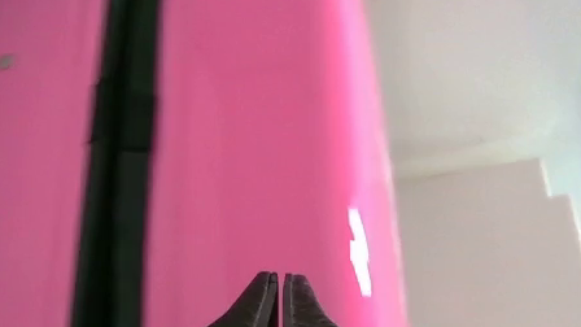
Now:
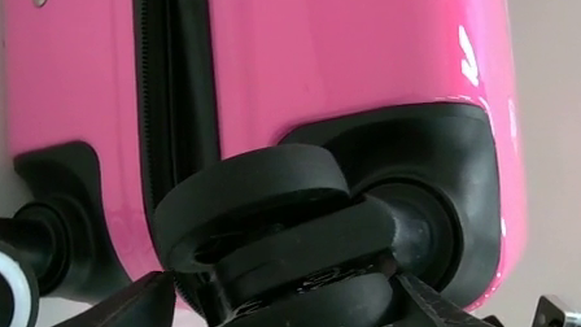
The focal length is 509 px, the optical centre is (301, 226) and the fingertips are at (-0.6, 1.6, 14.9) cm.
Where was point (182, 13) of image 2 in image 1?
[116, 278]
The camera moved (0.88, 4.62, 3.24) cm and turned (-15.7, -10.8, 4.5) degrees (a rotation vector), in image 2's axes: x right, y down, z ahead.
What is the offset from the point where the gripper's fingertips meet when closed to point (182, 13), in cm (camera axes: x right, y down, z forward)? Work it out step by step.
Match in image 1: (116, 278)
Lens distortion: small
Without the rotation = (116, 278) rotated by (15.7, 10.8, -4.5) degrees = (217, 148)
Disparity in y = 148 - 13 = 135 px
Pixels from centre = 148 - 226 = -78 px
Depth = (focal length · move down - pixels from centre · move ahead) / disparity = (509 · 4.62 - (-78) · 3.24) / 135 = (2351.58 - (-252.72)) / 135 = 2604.3 / 135 = 19.3 cm
Right of the camera = (x - centre x) · depth / focal length = (182 - 301) · 19.3 / 509 = -4.5 cm
Down from the camera = (y - centre y) · depth / focal length = (13 - 226) · 19.3 / 509 = -8.1 cm
From the fingertips = (right, down, depth) - fingertips = (-4.5, -8.1, 19.3) - (-0.6, 1.6, 14.9) = (-3.9, -9.7, 4.4) cm
Is that point where the fingertips would close? no
